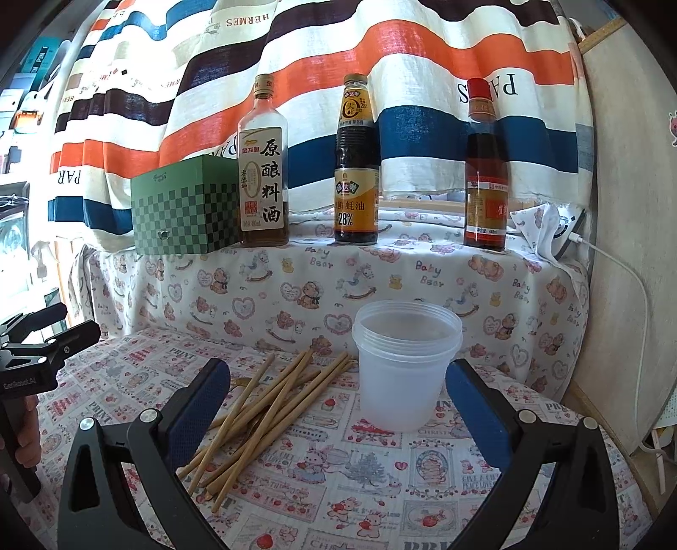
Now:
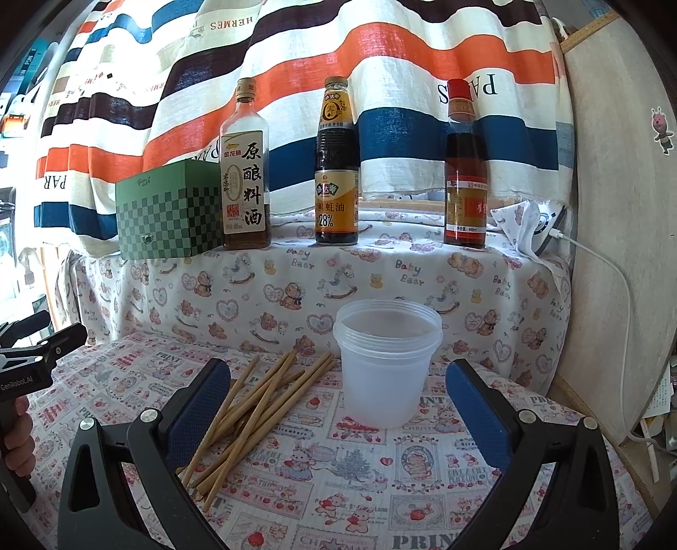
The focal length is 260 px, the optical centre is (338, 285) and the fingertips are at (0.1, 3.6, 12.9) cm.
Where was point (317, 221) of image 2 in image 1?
[336, 220]
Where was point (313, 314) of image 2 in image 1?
[330, 313]
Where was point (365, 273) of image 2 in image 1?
[385, 273]
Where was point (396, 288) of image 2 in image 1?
[415, 289]
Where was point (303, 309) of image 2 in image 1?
[321, 308]
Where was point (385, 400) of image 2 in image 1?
[402, 403]
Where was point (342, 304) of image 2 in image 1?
[360, 304]
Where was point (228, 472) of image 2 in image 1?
[240, 473]
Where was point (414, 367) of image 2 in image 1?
[431, 370]
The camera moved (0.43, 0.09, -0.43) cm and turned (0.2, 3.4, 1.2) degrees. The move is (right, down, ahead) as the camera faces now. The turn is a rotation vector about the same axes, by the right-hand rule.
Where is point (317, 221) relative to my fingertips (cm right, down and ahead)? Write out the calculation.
Same point in image 1: (336, 220)
Lens distortion: small
Corrected for the turn = (336, 220) rotated by (-0.2, -3.4, -1.2) degrees = (319, 221)
Shift in x = 319 - 317 = 2 px, too small to triangulate
Estimated depth: about 34.0 cm
Right of the camera: about -2.9 cm
Down from the camera: about -8.5 cm
From the fingertips = (right, down, depth) - fingertips = (-2.9, -8.5, 34.0) - (0.1, 3.6, 12.9) = (-3.0, -12.1, 21.1) cm
Between the fingers? no
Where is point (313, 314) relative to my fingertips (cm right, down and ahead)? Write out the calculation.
Same point in image 1: (330, 313)
Lens distortion: small
Corrected for the turn = (330, 313) rotated by (-0.2, -3.4, -1.2) degrees = (315, 314)
Shift in x = 315 - 313 = 2 px, too small to triangulate
Estimated depth: about 33.0 cm
Right of the camera = (x - centre x) * depth / focal length = (313 - 338) * 33.0 / 260 = -3.2 cm
Down from the camera = (y - centre y) * depth / focal length = (314 - 285) * 33.0 / 260 = 3.7 cm
From the fingertips = (right, down, depth) - fingertips = (-3.2, 3.7, 33.0) - (0.1, 3.6, 12.9) = (-3.3, 0.1, 20.1) cm
Between the fingers? no
